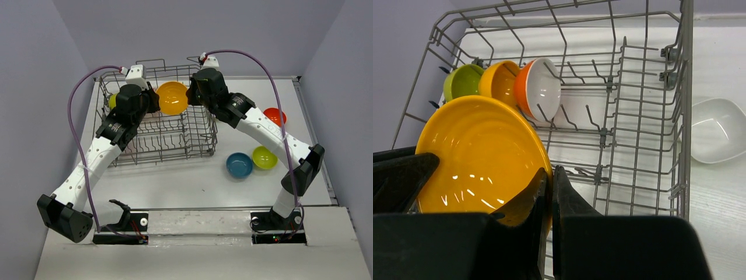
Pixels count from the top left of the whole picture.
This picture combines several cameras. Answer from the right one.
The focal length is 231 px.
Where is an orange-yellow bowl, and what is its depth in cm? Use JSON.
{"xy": [498, 82], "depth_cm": 43.3}
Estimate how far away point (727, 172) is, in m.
0.378
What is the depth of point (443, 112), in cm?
17.0
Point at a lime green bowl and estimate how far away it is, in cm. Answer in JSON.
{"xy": [463, 81], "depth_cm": 47.5}
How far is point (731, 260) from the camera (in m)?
0.347
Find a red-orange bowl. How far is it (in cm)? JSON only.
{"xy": [542, 88], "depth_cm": 43.7}
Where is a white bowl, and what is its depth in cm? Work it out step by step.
Pixel: (716, 130)
Edges: (718, 98), (718, 162)
Apparent size = 162 - 98 = 64 px
True size ≈ 10.8 cm
Depth = focal length * true size / apparent size = 231 * 10.8 / 64 = 39.0 cm
